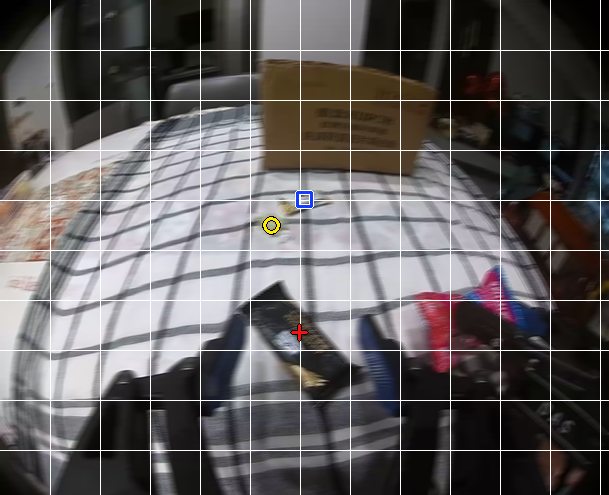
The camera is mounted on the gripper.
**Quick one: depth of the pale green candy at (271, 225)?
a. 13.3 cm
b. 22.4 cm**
b. 22.4 cm

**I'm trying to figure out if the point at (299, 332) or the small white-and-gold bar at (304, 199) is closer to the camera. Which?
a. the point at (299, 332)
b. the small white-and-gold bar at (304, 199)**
a. the point at (299, 332)

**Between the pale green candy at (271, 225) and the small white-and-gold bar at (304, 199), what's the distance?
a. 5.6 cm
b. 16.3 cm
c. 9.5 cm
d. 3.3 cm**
a. 5.6 cm

